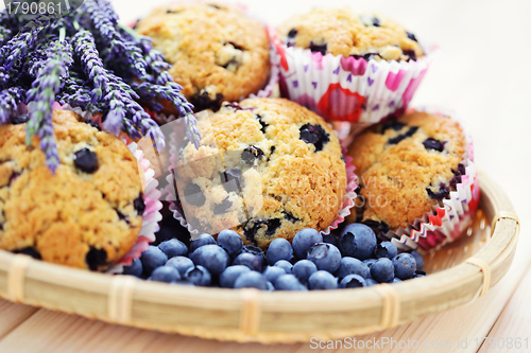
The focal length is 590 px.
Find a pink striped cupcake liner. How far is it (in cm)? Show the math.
Position in the image: (348, 84)
Endpoints: (280, 77), (416, 88)
Size in the image = sqrt((416 - 280)^2 + (88 - 77)^2) = 136 px
Physical size: about 6.4 cm
Distance from the camera = focal length * physical size / size in the image = 590 * 6.4 / 136 = 27.8 cm
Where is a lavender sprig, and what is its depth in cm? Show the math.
Position in the image: (47, 100)
Endpoints: (48, 166), (57, 40)
Size in the image = sqrt((57 - 48)^2 + (166 - 40)^2) = 126 px
Physical size: about 4.1 cm
Distance from the camera = focal length * physical size / size in the image = 590 * 4.1 / 126 = 19.2 cm
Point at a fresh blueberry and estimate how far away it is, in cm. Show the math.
Position in the image: (210, 258)
Endpoints: (191, 253), (227, 263)
Size in the image = sqrt((227 - 191)^2 + (263 - 253)^2) = 37 px
Physical size: about 1.3 cm
Distance from the camera = focal length * physical size / size in the image = 590 * 1.3 / 37 = 20.7 cm
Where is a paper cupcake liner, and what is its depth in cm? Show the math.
Position in the image: (195, 232)
Endpoints: (166, 190), (355, 196)
Size in the image = sqrt((355 - 166)^2 + (196 - 190)^2) = 189 px
Physical size: about 8.2 cm
Distance from the camera = focal length * physical size / size in the image = 590 * 8.2 / 189 = 25.6 cm
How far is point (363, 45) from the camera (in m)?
0.267
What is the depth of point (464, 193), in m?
0.255
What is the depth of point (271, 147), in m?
0.245
